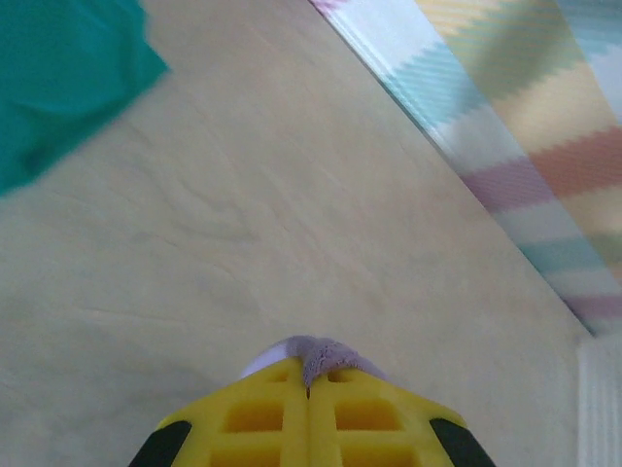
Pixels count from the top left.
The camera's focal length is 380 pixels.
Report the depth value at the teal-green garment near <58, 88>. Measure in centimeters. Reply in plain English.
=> About 18.1 cm.
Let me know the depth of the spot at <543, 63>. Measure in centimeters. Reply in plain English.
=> 34.6 cm, roughly.
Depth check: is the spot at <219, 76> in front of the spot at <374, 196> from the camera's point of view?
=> Yes.
